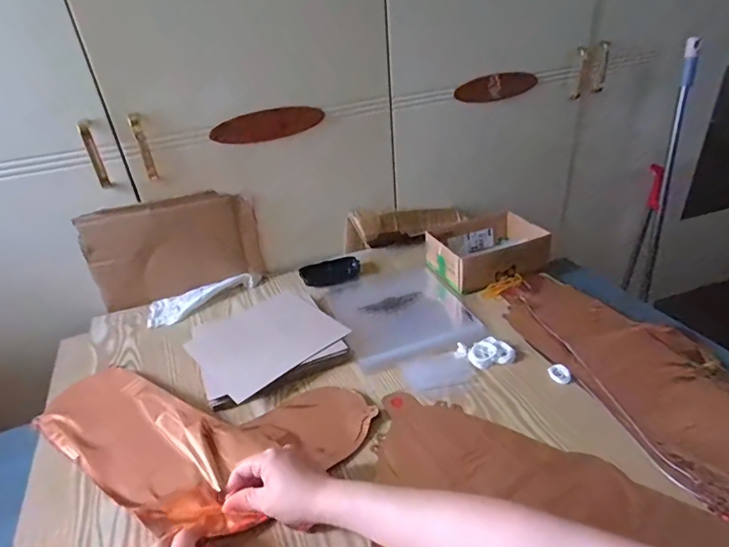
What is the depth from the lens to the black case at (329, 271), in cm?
83.2
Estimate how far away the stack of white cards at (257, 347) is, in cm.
67.4
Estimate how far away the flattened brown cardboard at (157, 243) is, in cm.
77.6
